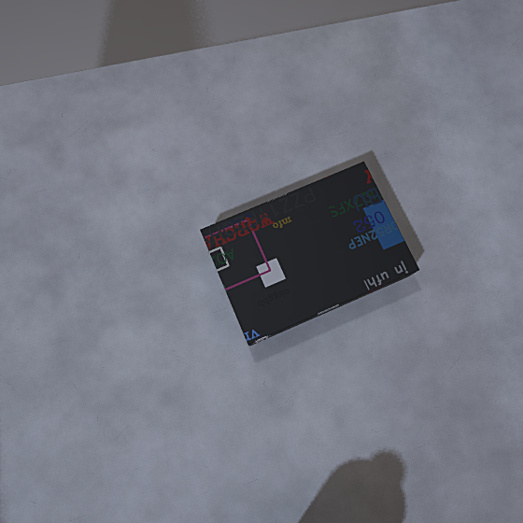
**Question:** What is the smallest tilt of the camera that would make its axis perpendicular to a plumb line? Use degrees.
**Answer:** 78

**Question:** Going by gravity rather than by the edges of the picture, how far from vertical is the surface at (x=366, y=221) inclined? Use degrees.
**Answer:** 90

